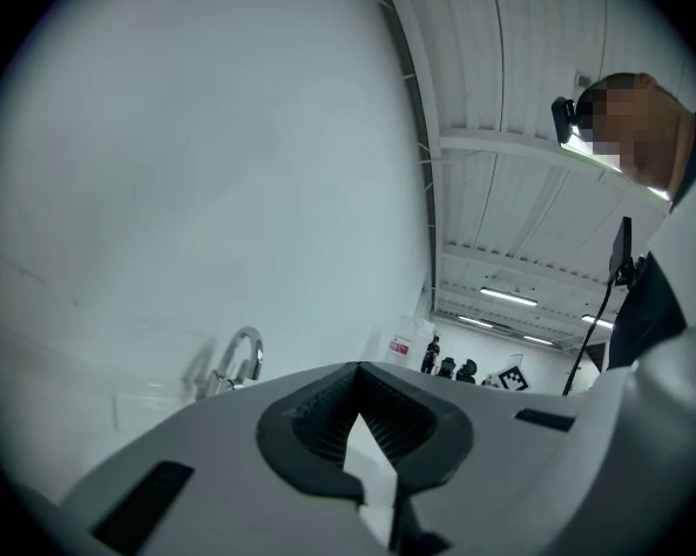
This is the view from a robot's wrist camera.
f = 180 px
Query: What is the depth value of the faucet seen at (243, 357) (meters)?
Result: 0.464m.
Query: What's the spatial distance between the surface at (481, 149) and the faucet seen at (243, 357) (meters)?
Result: 1.990m.
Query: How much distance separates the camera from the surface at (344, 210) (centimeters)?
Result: 72.7cm.
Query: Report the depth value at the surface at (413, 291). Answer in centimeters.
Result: 241.4cm.
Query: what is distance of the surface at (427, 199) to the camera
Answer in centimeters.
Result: 199.9cm.
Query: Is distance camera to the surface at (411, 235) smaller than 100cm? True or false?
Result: False.
